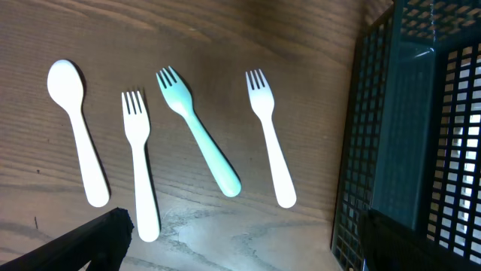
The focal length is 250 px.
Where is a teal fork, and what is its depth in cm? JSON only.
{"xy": [174, 89], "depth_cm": 25.8}
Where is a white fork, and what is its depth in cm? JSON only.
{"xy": [136, 123], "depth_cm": 26.1}
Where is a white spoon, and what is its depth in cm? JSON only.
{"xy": [64, 82], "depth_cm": 25.4}
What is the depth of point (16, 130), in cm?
25.4
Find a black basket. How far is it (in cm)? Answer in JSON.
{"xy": [409, 175], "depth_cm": 28.9}
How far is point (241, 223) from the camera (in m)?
0.276
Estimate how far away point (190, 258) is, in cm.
27.1
